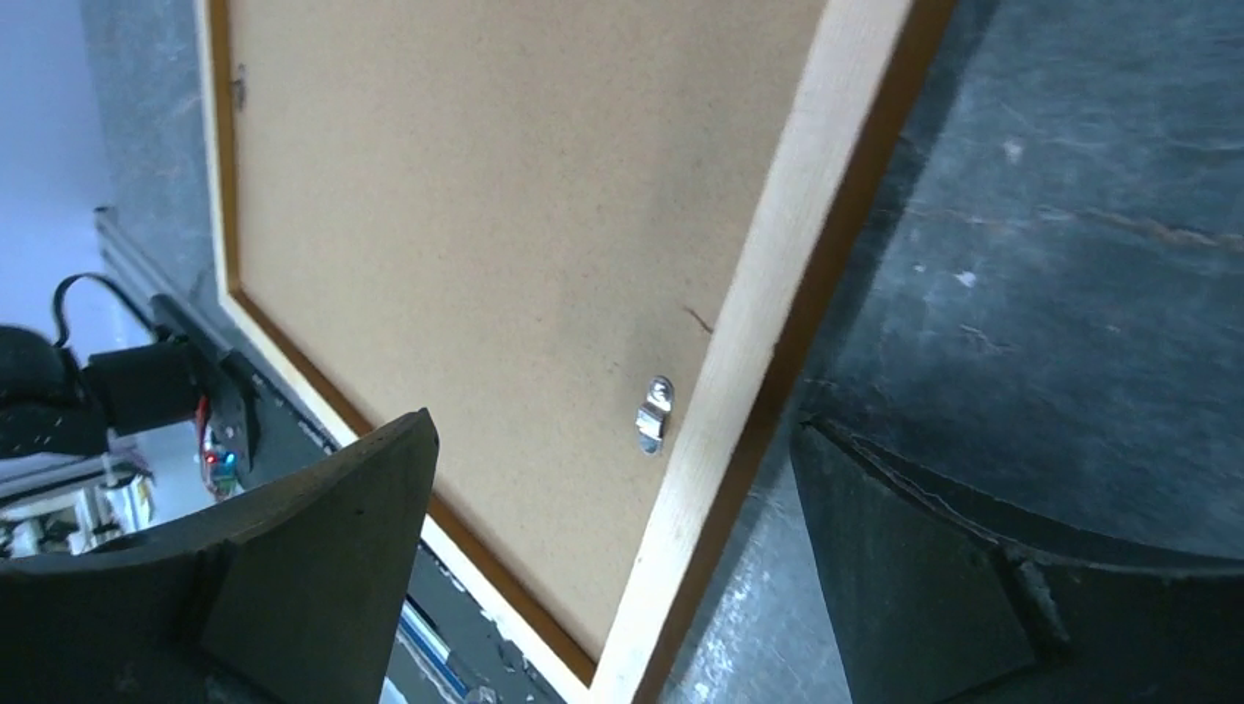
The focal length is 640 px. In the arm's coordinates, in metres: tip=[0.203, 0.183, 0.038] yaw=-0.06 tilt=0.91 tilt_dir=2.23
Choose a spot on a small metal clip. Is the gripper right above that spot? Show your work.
Small metal clip: at (659, 404)
Where the gripper would land: (679, 396)
Error right in the picture: about -0.007 m
Error up in the picture: about -0.003 m
Picture right, in the arm's axes = (cos(yaw), sin(yaw)) = (cos(-0.06), sin(-0.06)) = (0.998, -0.060)
Picture up, in the arm's axes = (-sin(yaw), cos(yaw)) = (0.060, 0.998)
Move = error right * picture right + error up * picture up = -0.007 * (0.998, -0.060) + (-0.003) * (0.060, 0.998) = (-0.007, -0.003) m
Goal = tip + move = (0.203, 0.183) + (-0.007, -0.003) = (0.196, 0.180) m
Distance to move = sqrt((-0.007)^2 + (-0.003)^2) = 0.008 m
Lined up (within 0.02 m)? 0.008 < 0.02, so yes
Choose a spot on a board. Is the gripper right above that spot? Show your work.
Board: at (528, 184)
Where the gripper would land: (679, 396)
Error right in the picture: about -0.057 m
Error up in the picture: about 0.056 m
Picture right, in the arm's axes = (cos(yaw), sin(yaw)) = (cos(-0.06), sin(-0.06)) = (0.998, -0.060)
Picture up, in the arm's axes = (-sin(yaw), cos(yaw)) = (0.060, 0.998)
Move = error right * picture right + error up * picture up = -0.057 * (0.998, -0.060) + 0.056 * (0.060, 0.998) = (-0.054, 0.059) m
Goal = tip + move = (0.203, 0.183) + (-0.054, 0.059) = (0.149, 0.242) m
Distance to move = sqrt((-0.054)^2 + 0.059^2) = 0.080 m
Lined up (within 0.02 m)? 0.080 >= 0.02, so no
